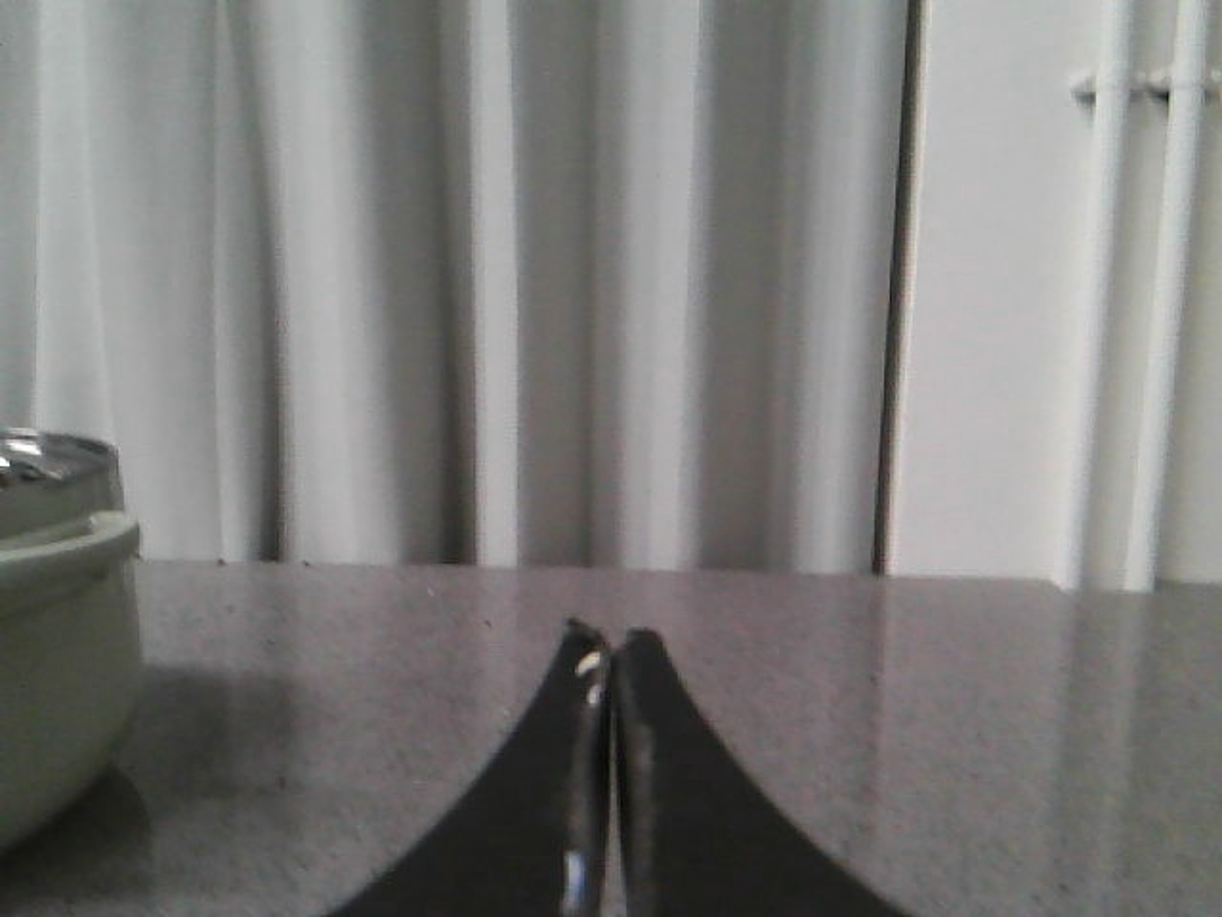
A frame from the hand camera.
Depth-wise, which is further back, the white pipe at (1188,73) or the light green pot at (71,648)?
The white pipe
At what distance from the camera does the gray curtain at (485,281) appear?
Approx. 69.0 cm
